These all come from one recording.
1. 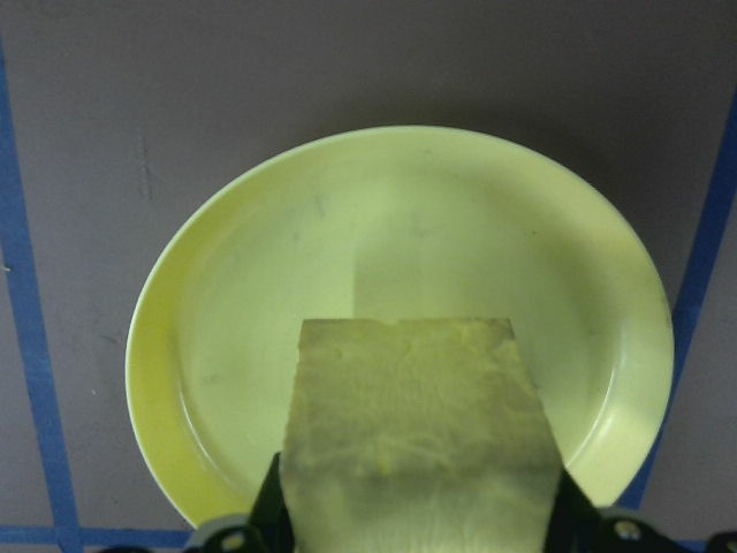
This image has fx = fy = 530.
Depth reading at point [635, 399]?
7.9 in
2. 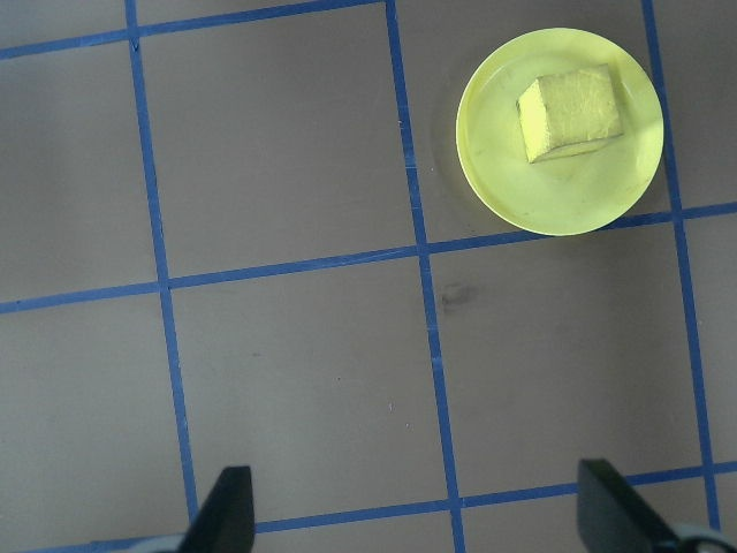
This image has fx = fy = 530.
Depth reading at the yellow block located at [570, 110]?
17.6 in
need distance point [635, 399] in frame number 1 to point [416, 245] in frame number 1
4.0 in
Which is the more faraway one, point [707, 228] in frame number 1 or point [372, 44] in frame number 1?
Point [707, 228] in frame number 1
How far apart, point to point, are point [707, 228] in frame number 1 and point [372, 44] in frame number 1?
5.3 in
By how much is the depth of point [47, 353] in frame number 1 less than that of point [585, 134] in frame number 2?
10.1 in
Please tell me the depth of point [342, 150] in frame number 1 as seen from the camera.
6.5 in
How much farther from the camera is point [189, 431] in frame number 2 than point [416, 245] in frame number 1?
12.6 in
